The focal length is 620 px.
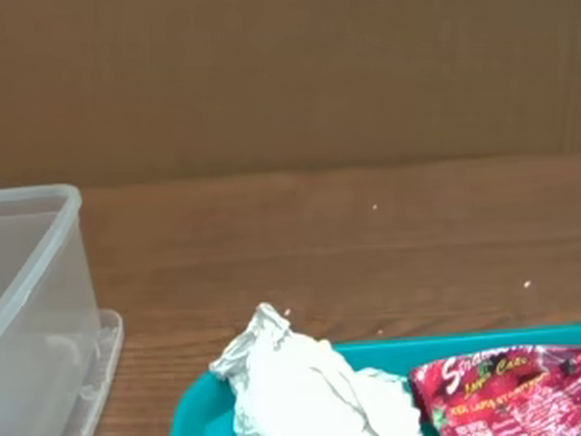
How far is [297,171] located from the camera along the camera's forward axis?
0.622 metres

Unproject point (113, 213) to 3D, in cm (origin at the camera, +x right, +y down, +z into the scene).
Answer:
(-16.5, -0.4, 58.3)

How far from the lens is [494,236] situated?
0.472 meters

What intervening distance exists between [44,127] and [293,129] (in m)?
0.250

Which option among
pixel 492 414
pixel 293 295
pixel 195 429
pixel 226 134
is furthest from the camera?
pixel 226 134

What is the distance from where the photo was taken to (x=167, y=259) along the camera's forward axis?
19.60 inches

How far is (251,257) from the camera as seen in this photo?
1.585 feet

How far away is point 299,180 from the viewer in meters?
0.603

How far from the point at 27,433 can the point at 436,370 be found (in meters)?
0.197

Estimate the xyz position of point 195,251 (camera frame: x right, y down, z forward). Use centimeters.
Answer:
(-7.6, 2.7, 50.2)

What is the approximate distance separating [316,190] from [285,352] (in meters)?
0.292

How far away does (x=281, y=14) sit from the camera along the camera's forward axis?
0.561m

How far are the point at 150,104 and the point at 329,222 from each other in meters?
0.223

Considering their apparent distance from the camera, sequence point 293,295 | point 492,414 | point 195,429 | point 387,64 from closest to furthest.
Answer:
point 492,414 → point 195,429 → point 293,295 → point 387,64

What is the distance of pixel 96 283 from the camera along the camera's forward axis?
18.65 inches

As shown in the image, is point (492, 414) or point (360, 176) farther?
point (360, 176)

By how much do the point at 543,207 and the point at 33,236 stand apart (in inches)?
15.12

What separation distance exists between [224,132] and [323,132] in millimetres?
98

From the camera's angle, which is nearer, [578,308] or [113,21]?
[578,308]

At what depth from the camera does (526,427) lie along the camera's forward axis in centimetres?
28.7

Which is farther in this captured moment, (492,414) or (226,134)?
(226,134)

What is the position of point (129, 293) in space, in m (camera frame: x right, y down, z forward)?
(-0.119, 0.056, 0.457)

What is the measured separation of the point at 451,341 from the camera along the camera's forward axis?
343 mm
